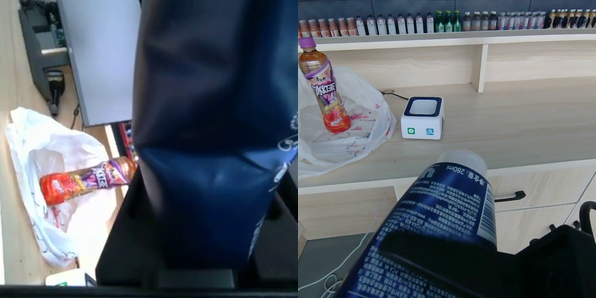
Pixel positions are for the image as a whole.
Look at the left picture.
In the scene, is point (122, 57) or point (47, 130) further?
point (122, 57)

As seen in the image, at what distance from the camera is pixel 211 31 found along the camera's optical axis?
0.045 metres

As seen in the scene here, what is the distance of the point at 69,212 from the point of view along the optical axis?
0.633m

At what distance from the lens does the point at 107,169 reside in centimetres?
57.8

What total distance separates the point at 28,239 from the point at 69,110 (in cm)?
68.7

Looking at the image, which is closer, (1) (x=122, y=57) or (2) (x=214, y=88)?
(2) (x=214, y=88)

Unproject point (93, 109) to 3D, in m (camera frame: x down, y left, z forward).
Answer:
(-0.124, 0.168, 0.885)

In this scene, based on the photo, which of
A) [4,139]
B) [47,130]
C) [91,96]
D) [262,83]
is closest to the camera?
[262,83]

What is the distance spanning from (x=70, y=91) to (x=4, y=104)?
601mm

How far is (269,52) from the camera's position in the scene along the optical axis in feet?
0.144

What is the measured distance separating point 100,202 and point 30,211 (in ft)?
0.850

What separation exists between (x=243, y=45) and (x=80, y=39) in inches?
39.73

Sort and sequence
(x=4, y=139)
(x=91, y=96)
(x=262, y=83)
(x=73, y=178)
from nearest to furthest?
1. (x=262, y=83)
2. (x=4, y=139)
3. (x=73, y=178)
4. (x=91, y=96)

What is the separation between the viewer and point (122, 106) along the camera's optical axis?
925mm

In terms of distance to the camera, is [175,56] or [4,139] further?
[4,139]

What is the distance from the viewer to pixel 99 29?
98.0 cm

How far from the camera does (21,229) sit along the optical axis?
0.373 m

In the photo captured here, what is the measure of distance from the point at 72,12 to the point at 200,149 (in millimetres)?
1046

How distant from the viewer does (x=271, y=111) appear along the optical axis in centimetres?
4.8

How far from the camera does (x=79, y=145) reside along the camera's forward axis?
2.190ft

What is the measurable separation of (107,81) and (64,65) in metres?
0.150

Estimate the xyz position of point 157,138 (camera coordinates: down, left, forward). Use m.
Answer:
(-0.002, -0.002, 0.057)

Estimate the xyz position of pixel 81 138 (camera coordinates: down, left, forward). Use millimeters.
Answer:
(-25, 150, 643)
